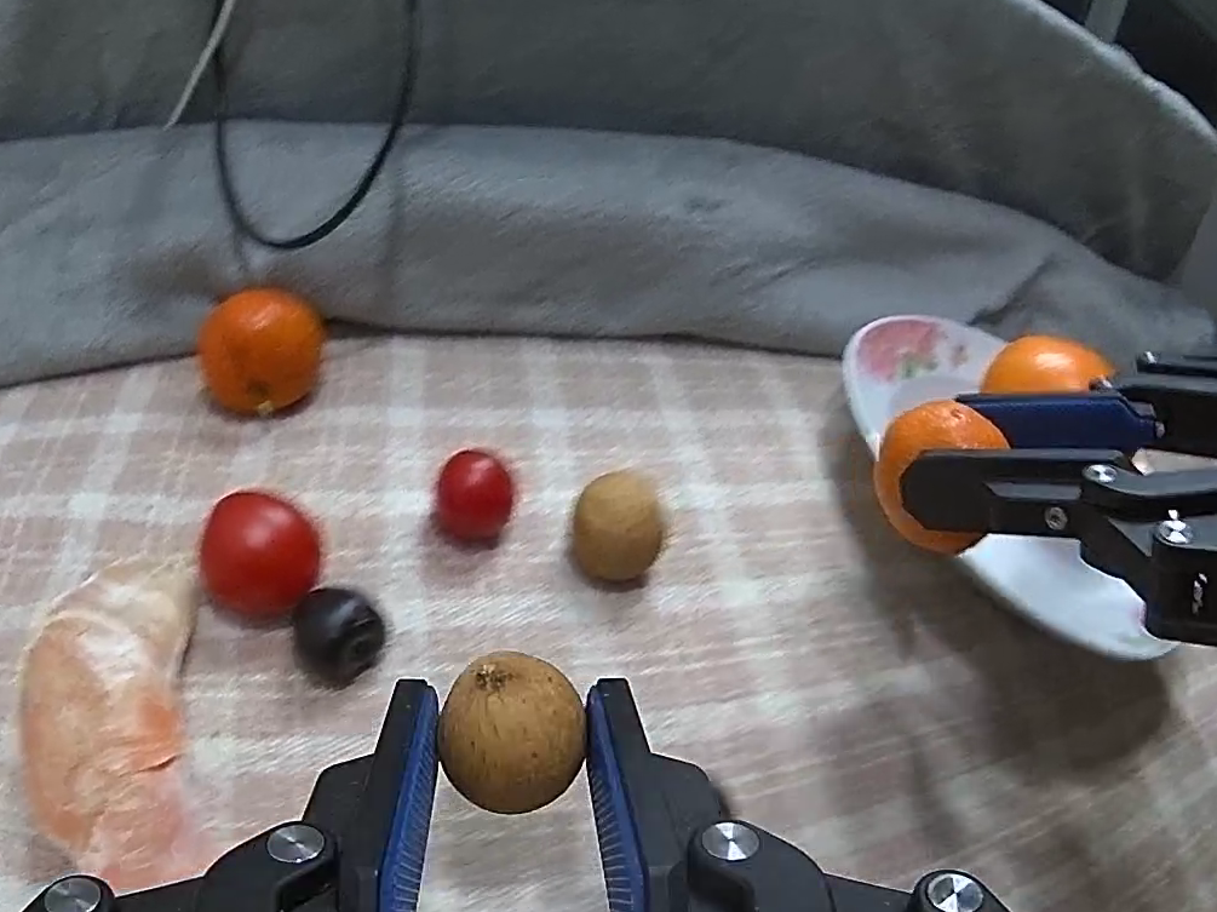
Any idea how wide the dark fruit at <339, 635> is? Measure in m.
About 0.023 metres, judging by the image.
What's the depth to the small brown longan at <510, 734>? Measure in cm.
About 11.1 centimetres.
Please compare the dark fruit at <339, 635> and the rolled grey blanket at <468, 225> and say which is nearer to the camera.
The dark fruit, it seems.
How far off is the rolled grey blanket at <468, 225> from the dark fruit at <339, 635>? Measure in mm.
Roughly 154 millimetres.
